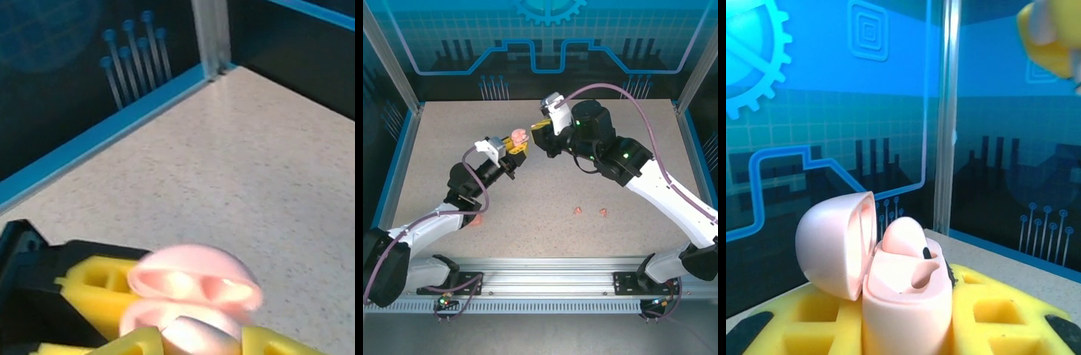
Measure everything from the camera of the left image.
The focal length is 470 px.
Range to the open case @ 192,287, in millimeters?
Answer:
167 mm
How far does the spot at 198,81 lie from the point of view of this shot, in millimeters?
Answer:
874 mm
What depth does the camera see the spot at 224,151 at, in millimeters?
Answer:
704 mm
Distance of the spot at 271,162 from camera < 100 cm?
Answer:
Yep
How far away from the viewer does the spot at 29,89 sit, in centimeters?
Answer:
70.2 cm
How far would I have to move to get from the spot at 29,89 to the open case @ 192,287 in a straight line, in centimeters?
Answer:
60.3 cm
